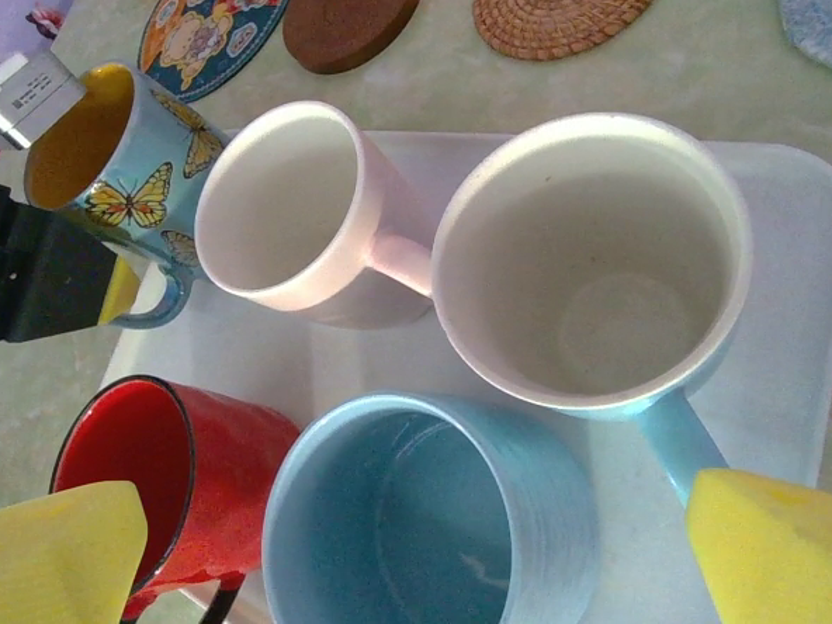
Operator: As a diptych made by cutting this image in two, which panel shows the part of the tray seen at (x=763, y=402), right or left?
Robot: right
Operator: If this photo were flipped horizontally, would the butterfly cup appear on the right or left side of the gripper?
Robot: right
Operator: Seen from the wrist camera, if the arm fetches the butterfly cup and brings it back to the gripper's starting point, is the trip out a move to the left?
Robot: yes
